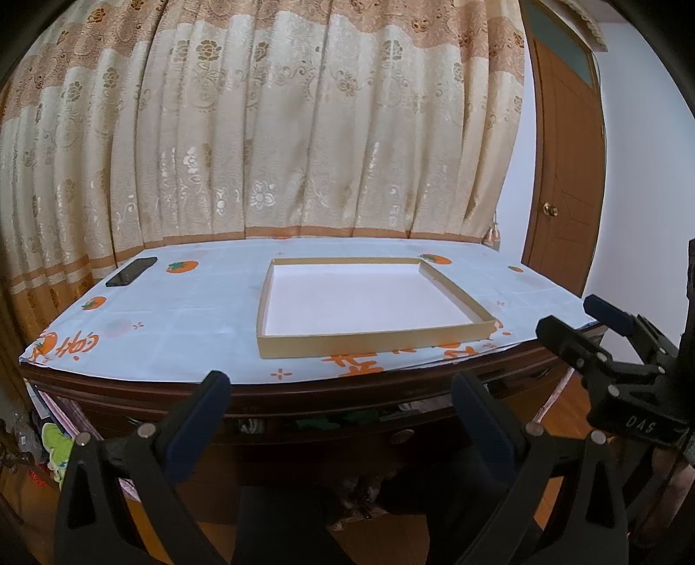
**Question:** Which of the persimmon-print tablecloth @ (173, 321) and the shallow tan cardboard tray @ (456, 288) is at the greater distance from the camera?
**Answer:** shallow tan cardboard tray

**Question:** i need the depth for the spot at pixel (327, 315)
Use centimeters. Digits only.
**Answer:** 37.1

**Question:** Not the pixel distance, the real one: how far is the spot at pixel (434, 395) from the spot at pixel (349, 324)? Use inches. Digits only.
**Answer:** 5.7

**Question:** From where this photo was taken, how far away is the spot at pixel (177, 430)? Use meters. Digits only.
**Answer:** 0.063

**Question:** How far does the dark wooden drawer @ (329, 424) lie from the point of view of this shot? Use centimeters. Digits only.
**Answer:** 26.8

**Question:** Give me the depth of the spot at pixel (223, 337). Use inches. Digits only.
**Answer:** 12.1

